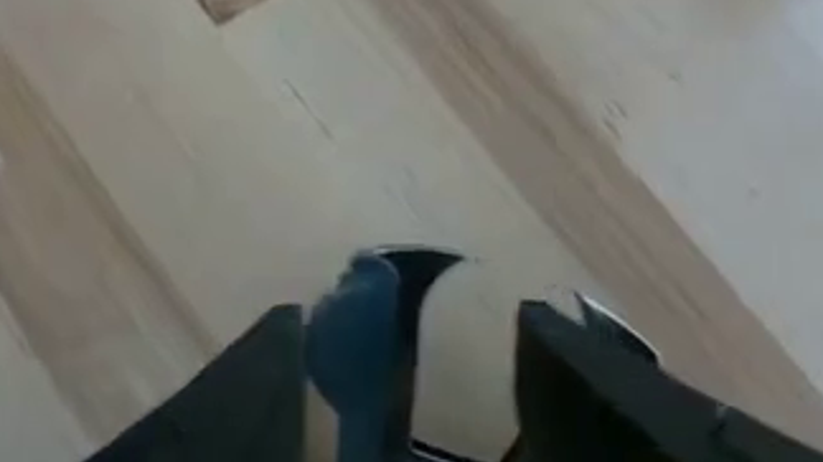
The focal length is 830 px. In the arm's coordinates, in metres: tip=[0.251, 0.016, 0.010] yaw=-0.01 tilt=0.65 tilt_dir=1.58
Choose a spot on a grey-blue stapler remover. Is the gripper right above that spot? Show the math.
Grey-blue stapler remover: pixel (415, 442)
Where the gripper would land: (421, 370)
Offset right in the picture ≈ -0.001 m
Offset up in the picture ≈ -0.011 m
Picture right, in the arm's axes = (cos(yaw), sin(yaw)) = (cos(-0.01), sin(-0.01)) = (1.000, -0.010)
Picture up, in the arm's axes = (-sin(yaw), cos(yaw)) = (0.010, 1.000)
Move = offset right × picture right + offset up × picture up = -0.001 × (1.000, -0.010) + (-0.011) × (0.010, 1.000) = (-0.001, -0.011) m
Target = tip + move = (0.251, 0.016) + (-0.001, -0.011) = (0.250, 0.005) m
Length of the move = √((-0.001)² + (-0.011)²) = 0.011 m
Lined up (within 0.02 m)? 0.011 < 0.02, so yes
